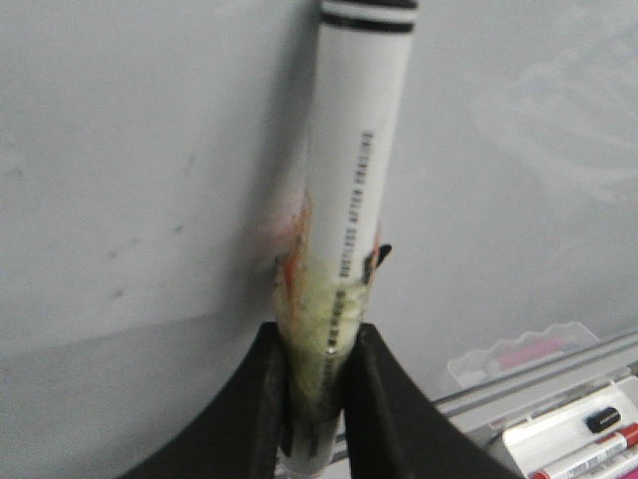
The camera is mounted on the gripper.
[request] Give me the range from the camera to point (92, 41). In meters, please.
[reply] ~0.07 m
[request] Give me the range from the camera to point (593, 332). In meters, please.
[reply] ~0.31 m
[request] Give me the range from the camera to point (430, 272). In meters, please.
[reply] ~0.16 m
